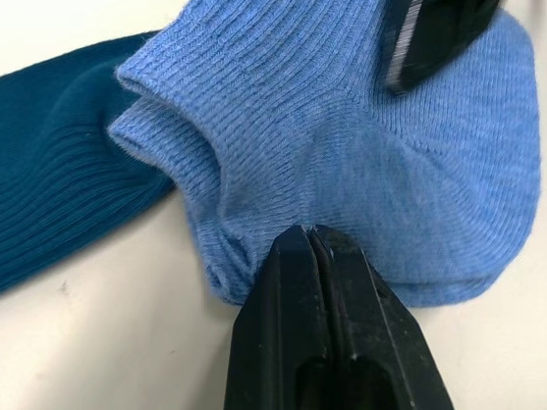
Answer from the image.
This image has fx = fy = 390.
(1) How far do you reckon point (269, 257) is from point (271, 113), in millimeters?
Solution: 31 mm
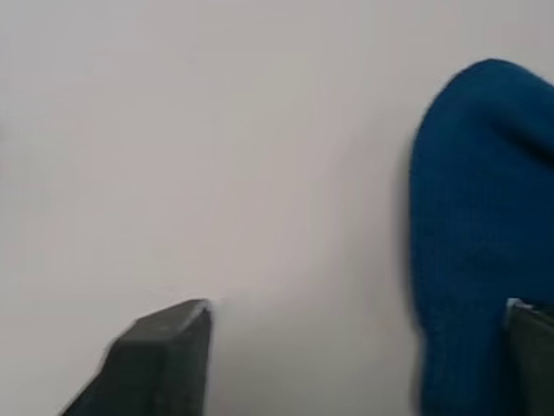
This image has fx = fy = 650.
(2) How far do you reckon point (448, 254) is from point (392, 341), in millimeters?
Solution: 21 mm
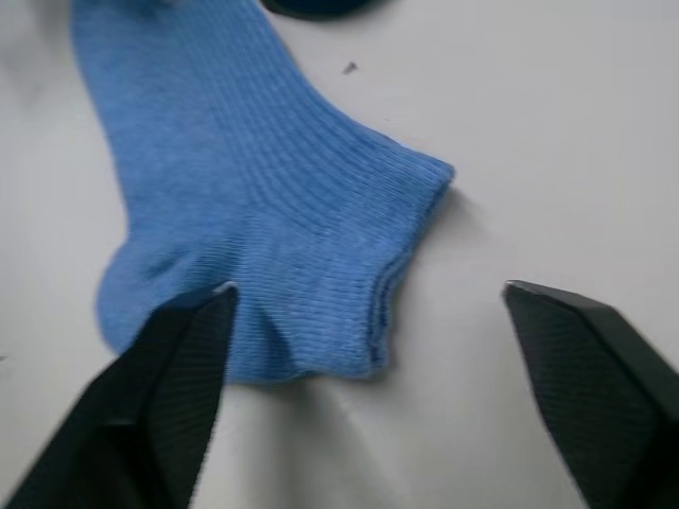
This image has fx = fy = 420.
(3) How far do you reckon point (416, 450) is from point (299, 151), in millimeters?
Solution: 93 mm
